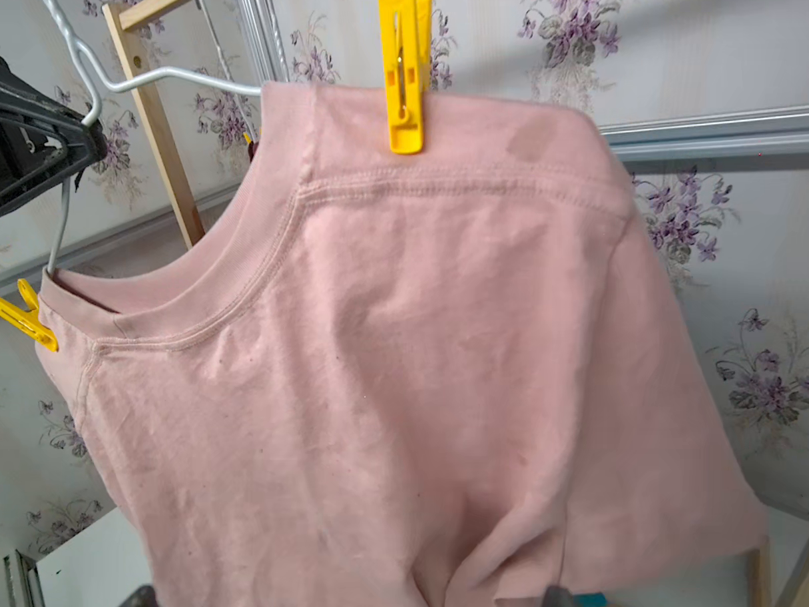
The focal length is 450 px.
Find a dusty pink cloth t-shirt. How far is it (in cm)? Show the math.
Position in the image: (394, 412)
Edges: (146, 545), (670, 290)
Apparent size = √((670 - 146)² + (545 - 290)²) = 583 px
Actual size ≈ 32.3 cm
Distance from the camera = focal length × actual size / apparent size = 450 × 32.3 / 583 = 24.9 cm
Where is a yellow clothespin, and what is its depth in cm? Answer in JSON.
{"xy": [21, 318], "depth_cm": 31.7}
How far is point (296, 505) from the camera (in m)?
0.273
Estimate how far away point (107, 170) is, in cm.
71.7
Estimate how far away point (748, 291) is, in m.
0.477
